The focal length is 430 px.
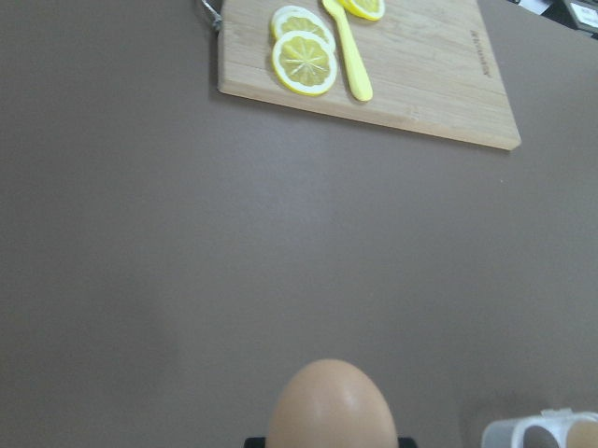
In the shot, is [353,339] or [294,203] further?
[294,203]

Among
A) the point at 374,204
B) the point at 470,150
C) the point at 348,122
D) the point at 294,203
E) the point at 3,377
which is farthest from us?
the point at 470,150

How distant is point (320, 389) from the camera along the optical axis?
14.9cm

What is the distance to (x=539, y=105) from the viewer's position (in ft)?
1.782

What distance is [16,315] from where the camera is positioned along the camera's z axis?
235mm

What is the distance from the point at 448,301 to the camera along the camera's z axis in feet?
1.161

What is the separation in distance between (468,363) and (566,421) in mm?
74

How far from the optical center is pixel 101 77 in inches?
12.57

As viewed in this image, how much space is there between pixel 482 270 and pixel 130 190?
0.297 meters

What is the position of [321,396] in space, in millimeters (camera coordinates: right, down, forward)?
(8, 57, 147)

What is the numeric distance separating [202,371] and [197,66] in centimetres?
24.1

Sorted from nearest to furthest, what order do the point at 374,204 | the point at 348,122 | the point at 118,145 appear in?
the point at 118,145 → the point at 374,204 → the point at 348,122

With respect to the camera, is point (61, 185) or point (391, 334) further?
point (391, 334)

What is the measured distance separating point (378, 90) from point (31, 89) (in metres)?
0.284

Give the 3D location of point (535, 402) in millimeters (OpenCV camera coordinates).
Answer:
(188, 140, 344)

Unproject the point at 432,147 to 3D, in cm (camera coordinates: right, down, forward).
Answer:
(13.1, -7.9, 43.1)

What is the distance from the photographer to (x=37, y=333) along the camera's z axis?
23.5cm

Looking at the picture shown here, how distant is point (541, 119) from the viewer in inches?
20.89

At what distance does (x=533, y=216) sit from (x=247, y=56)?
0.323 metres

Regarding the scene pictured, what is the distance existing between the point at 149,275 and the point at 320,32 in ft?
0.874

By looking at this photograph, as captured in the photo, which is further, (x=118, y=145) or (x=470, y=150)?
(x=470, y=150)

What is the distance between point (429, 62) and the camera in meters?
0.460

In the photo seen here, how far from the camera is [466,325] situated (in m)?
0.351
